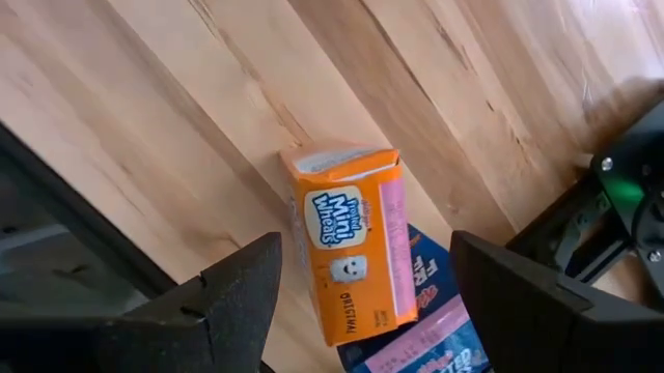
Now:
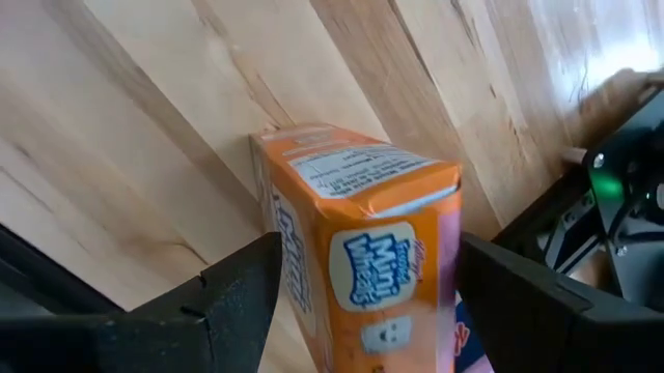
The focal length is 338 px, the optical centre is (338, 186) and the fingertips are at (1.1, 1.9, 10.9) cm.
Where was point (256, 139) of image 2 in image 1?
[281, 153]
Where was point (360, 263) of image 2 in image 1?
[324, 213]
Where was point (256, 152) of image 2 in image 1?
[281, 164]
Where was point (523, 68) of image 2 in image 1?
[519, 84]
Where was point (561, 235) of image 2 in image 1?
[574, 237]
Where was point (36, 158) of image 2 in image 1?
[134, 175]
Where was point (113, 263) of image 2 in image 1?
[180, 254]
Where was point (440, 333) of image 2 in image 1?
[394, 274]
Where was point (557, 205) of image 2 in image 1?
[567, 208]
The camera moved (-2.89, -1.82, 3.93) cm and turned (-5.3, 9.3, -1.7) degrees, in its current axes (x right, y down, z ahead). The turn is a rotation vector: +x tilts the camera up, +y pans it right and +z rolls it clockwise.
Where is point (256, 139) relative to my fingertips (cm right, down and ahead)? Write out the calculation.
Same point in image 1: (281, 153)
Lens distortion: small
Without the rotation = (281, 153) rotated by (5.3, -9.3, 1.7) degrees = (223, 116)
Shift in x = 223 - 256 = -33 px
Pixels from centre = 223 - 338 = -115 px
Depth = (focal length * move right - pixels from centre * move ahead) / shift = (338 * (-2.89) - (-115) * 3.93) / (-33) = (-976.82 - (-451.95)) / (-33) = -524.87 / (-33) = 15.9 cm
Right of the camera = (x - centre x) * depth / focal length = (256 - 338) * 15.9 / 338 = -3.9 cm
Down from the camera = (y - centre y) * depth / focal length = (139 - 186) * 15.9 / 338 = -2.2 cm
From the fingertips = (right, down, depth) - fingertips = (-3.9, -2.2, 15.9) - (1.1, 1.9, 10.9) = (-5.0, -4.1, 5.0) cm
Between the fingers? no
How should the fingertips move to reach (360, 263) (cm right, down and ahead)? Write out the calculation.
Same point in image 1: (324, 213)
Lens distortion: small
Without the rotation = (324, 213) rotated by (5.3, -9.3, 1.7) degrees = (268, 181)
Shift in x = 268 - 360 = -92 px
Pixels from centre = 268 - 338 = -70 px
Depth = (focal length * move right - pixels from centre * move ahead) / shift = (338 * (-2.89) - (-70) * 3.93) / (-92) = (-976.82 - (-275.1)) / (-92) = -701.72 / (-92) = 7.6 cm
Right of the camera = (x - centre x) * depth / focal length = (360 - 338) * 7.6 / 338 = 0.5 cm
Down from the camera = (y - centre y) * depth / focal length = (263 - 186) * 7.6 / 338 = 1.7 cm
From the fingertips = (right, down, depth) - fingertips = (0.5, 1.7, 7.6) - (1.1, 1.9, 10.9) = (-0.6, -0.2, -3.3) cm
Between the fingers? maybe
